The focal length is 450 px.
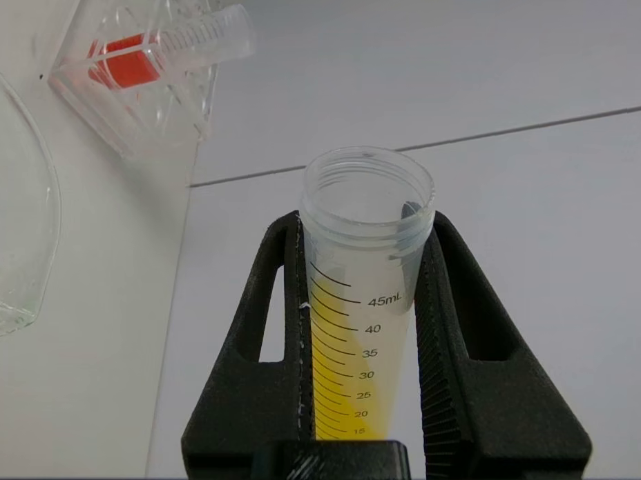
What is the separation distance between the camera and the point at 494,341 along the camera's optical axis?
92 mm

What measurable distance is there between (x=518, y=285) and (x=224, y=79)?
0.39 metres

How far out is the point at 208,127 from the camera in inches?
18.92

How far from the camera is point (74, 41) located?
11.91 inches

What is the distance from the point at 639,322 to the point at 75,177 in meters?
0.38

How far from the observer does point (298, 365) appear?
3.31 inches

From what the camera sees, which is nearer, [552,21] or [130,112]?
[130,112]

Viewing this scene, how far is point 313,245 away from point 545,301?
0.26 metres

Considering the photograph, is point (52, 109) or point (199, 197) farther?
point (199, 197)

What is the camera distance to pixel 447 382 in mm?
81

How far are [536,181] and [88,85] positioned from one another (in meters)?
0.33

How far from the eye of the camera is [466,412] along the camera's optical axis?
7.4 cm

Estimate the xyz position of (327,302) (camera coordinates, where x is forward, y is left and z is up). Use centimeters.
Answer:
(11.8, -0.2, -1.6)

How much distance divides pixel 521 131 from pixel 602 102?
6.7cm

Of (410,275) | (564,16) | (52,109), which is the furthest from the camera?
(564,16)

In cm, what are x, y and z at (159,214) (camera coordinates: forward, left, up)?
(38.8, 13.9, 2.2)

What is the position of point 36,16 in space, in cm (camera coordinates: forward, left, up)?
(27.8, 17.6, 13.9)

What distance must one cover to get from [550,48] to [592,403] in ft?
1.02

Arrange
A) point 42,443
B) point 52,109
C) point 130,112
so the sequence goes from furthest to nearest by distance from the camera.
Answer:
point 130,112 > point 52,109 > point 42,443

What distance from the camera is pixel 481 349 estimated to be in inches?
3.74

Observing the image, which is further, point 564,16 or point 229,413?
point 564,16

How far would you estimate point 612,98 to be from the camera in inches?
14.50

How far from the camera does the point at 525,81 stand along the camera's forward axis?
15.72 inches
